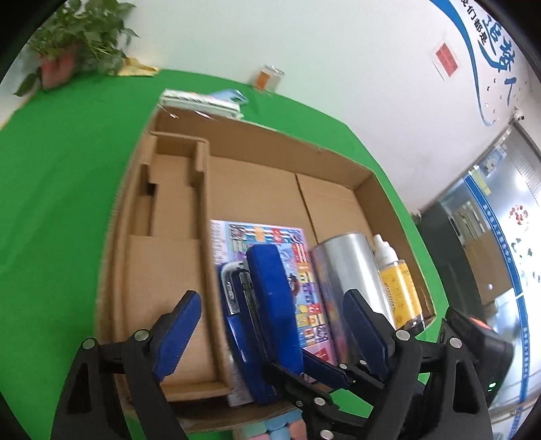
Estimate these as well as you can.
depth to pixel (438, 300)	482 mm.
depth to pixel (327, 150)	395 mm.
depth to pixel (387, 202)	414 mm.
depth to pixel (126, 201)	180 mm.
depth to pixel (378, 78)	745 mm.
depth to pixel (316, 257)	279 mm.
